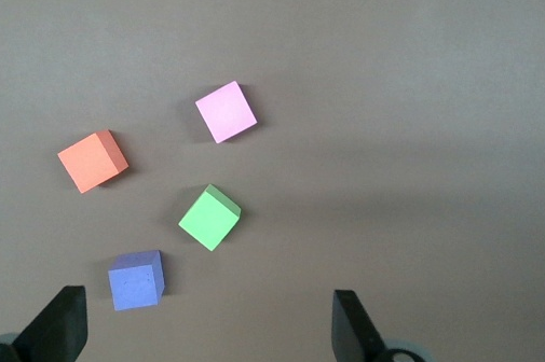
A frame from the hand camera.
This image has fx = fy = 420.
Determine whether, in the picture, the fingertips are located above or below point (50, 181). below
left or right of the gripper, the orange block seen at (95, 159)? left
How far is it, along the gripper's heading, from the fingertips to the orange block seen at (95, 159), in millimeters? 396
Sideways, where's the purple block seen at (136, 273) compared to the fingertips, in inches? left 5.1
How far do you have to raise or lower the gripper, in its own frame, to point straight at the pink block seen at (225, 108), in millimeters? up 87
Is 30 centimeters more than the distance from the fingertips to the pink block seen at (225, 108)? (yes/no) no
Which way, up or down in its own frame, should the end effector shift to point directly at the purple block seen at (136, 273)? down
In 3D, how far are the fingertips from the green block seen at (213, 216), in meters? 0.404
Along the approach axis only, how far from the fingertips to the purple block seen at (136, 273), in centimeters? 40.2
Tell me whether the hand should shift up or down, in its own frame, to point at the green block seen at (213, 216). down
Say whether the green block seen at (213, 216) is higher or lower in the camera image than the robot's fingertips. higher
